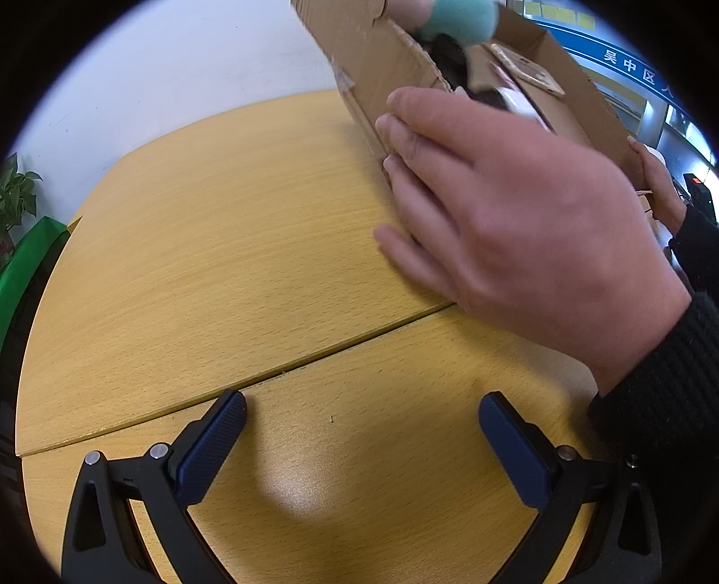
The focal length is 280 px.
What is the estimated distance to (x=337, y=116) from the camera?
14.86 inches

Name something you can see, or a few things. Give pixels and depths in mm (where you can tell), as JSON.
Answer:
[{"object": "cardboard box", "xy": [372, 59]}, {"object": "wooden table", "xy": [224, 224], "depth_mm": 194}, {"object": "green plant", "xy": [16, 192]}]

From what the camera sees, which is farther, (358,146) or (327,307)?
(358,146)

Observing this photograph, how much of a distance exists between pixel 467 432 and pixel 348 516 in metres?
0.063

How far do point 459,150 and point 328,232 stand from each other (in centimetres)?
11.5

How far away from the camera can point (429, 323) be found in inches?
5.57

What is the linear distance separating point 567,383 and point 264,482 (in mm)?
162

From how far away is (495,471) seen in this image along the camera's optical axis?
97 millimetres

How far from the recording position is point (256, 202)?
0.211 metres

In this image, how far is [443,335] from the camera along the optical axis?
13.7cm

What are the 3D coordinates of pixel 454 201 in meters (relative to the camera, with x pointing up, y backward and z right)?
(0.039, -0.092, 0.034)

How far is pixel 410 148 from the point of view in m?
0.109

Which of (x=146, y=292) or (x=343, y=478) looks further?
(x=146, y=292)

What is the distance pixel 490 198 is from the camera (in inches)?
3.06

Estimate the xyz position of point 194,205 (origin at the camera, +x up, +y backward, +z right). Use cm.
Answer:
(10.1, -21.7, -16.3)

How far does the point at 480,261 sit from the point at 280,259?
0.123 m

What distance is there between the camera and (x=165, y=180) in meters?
0.270
